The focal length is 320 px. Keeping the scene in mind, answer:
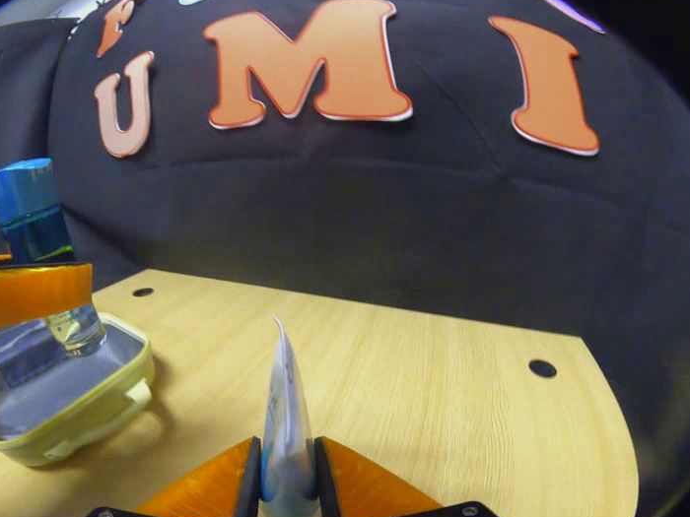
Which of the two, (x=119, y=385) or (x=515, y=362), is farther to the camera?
(x=515, y=362)

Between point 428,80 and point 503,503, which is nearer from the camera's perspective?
point 503,503

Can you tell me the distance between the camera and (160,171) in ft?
1.89

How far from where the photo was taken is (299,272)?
60.9 cm

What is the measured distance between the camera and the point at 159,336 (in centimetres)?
46.7

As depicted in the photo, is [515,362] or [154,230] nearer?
[515,362]

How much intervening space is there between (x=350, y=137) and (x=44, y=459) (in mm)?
625

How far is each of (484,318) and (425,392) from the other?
0.779ft

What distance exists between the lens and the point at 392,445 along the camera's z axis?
11.19 inches

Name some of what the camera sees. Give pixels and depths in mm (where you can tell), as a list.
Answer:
- counter [437, 384]: 389 mm
- open pale-yellow suitcase [67, 423]: 179 mm
- white tube [287, 414]: 100 mm
- upright blue-capped clear bottle [38, 236]

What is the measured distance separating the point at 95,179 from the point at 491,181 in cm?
90.1

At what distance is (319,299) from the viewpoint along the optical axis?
62.2cm

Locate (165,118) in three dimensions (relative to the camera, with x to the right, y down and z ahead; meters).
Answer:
(-0.341, -0.345, 0.517)

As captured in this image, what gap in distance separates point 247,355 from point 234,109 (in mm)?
473

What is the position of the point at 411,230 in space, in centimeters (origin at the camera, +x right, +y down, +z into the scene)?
(10.8, -5.2, 50.6)

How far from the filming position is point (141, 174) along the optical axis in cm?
59.1

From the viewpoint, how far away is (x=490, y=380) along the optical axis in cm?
39.1

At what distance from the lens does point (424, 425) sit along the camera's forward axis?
1.030ft
